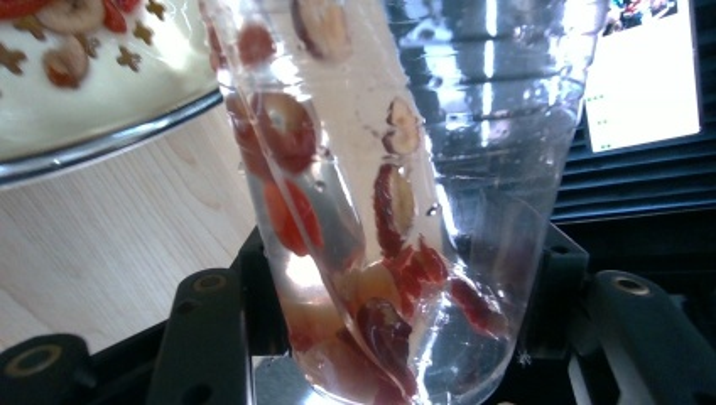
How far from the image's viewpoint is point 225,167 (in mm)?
256

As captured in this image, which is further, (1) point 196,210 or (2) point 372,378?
(1) point 196,210

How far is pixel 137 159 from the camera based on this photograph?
0.675 feet

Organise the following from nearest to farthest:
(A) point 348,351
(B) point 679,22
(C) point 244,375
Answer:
(C) point 244,375 < (A) point 348,351 < (B) point 679,22

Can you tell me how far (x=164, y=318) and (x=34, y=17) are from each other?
0.167m

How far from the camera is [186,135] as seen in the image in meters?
0.234

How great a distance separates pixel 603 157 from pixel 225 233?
5.767 ft

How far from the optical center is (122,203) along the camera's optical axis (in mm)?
196

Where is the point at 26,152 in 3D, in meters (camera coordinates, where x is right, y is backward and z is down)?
(-0.058, -0.064, -0.009)

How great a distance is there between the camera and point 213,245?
0.786 feet

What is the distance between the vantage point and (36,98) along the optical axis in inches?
3.32

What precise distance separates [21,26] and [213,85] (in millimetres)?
42

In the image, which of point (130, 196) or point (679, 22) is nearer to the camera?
point (130, 196)

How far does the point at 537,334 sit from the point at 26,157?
103 millimetres

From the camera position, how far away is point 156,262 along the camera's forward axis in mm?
207

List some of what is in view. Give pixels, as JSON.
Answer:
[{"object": "clear plastic bottle", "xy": [397, 194]}]

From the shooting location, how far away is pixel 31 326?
15.9cm

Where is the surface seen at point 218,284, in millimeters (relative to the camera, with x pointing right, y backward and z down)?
(-27, -70, 16)
